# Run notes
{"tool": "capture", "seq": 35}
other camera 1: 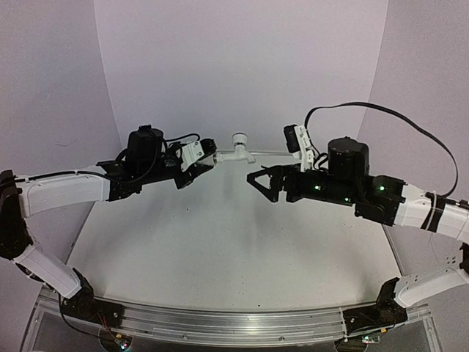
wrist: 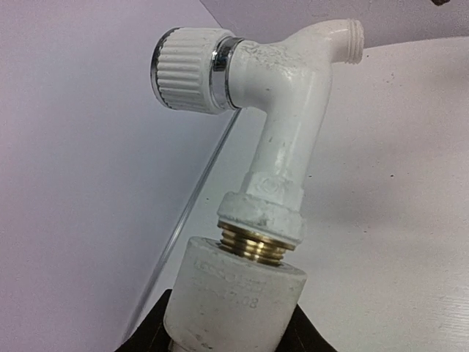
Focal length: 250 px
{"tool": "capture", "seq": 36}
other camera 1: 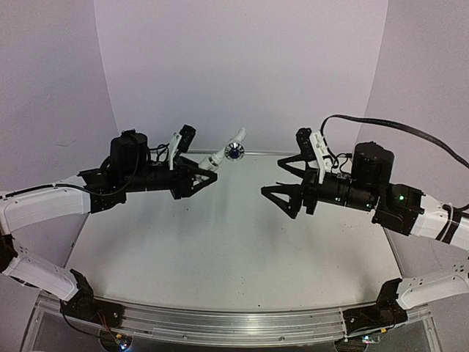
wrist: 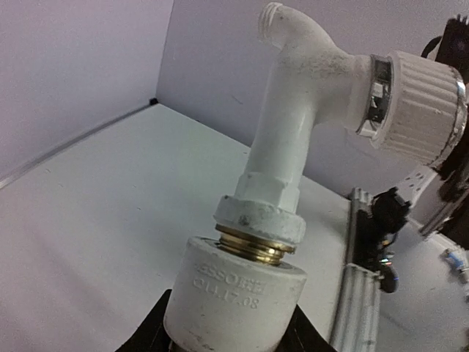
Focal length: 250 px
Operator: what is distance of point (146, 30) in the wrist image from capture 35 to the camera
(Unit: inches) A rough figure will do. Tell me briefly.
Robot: Roughly 21 inches.
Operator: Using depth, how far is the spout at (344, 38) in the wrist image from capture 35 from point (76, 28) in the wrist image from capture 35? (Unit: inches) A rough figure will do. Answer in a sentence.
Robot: I'd say 22 inches.
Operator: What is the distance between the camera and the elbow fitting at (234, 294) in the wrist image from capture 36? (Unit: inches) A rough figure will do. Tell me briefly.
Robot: Estimated at 2 inches.
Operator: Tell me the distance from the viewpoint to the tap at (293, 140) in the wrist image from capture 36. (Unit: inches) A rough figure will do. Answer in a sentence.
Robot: It's roughly 3 inches from the lens.
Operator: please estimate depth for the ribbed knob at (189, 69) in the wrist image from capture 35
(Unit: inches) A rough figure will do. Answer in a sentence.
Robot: Its depth is about 3 inches.
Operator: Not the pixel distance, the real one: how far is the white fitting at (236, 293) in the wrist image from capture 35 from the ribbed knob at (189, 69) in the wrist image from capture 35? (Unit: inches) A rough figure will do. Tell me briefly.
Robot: About 3 inches, straight-line.
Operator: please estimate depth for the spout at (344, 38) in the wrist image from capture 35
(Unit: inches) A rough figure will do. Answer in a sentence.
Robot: It's 3 inches away.
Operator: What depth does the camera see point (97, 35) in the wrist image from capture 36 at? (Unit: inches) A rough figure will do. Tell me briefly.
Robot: Roughly 20 inches from the viewpoint.
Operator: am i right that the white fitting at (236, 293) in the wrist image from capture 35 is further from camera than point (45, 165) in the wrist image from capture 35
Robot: no
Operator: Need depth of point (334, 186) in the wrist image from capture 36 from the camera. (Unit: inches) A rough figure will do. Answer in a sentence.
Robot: Point (334, 186) in the wrist image from capture 36 sits about 29 inches away.
